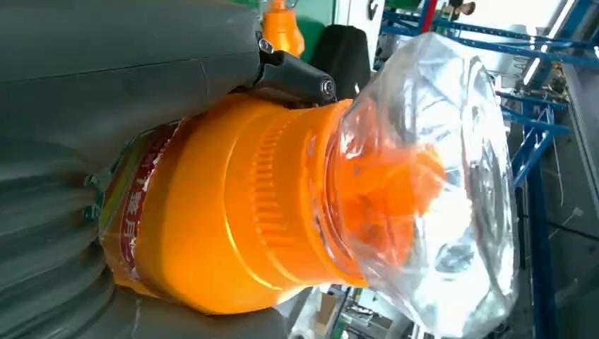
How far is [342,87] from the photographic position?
665 mm
